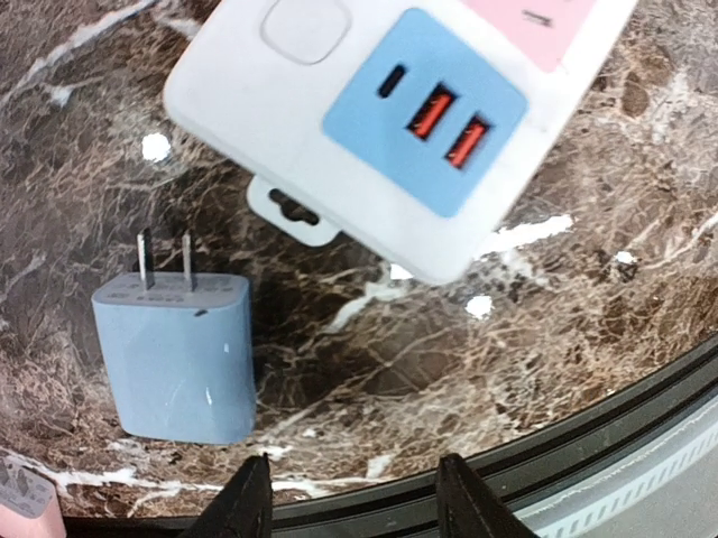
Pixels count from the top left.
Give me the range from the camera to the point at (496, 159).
3.0 inches
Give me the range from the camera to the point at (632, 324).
5.2 inches
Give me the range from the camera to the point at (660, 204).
4.6 inches
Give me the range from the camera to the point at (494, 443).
5.6 inches
